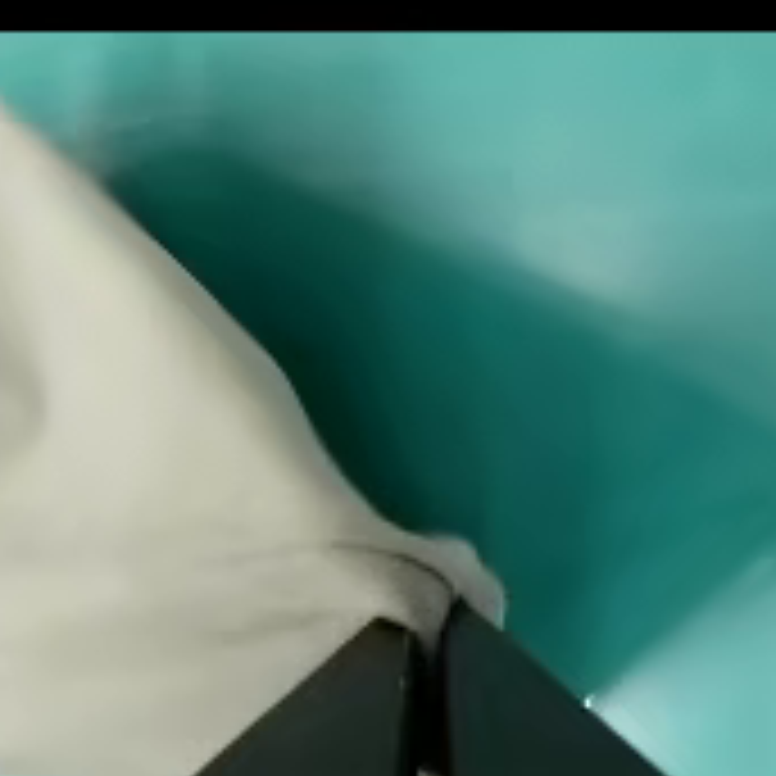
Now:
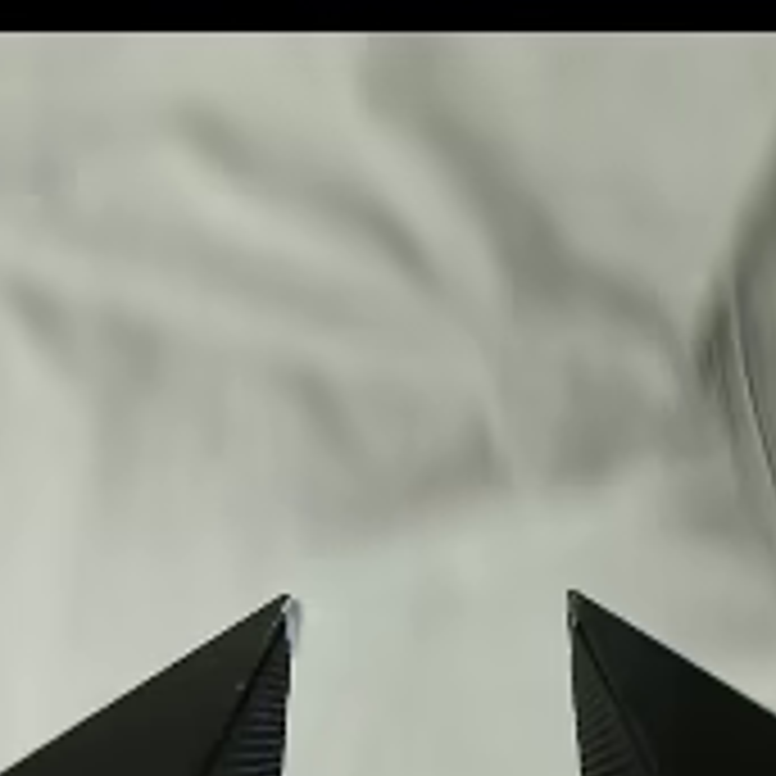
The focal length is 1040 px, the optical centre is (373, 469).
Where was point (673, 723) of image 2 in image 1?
on the gripper
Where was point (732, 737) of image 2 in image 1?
on the gripper
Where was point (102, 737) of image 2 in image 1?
on the gripper
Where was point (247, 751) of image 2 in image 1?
on the gripper
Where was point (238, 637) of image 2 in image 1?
on the gripper
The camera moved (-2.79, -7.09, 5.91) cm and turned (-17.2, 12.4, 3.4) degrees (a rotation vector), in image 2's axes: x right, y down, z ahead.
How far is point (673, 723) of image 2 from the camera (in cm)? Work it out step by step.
In image 1: it moves with the camera, so can't triangulate
Depth by eye ≈ 12.4 cm
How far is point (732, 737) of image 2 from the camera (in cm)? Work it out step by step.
In image 1: it moves with the camera, so can't triangulate
Depth by eye ≈ 11.6 cm
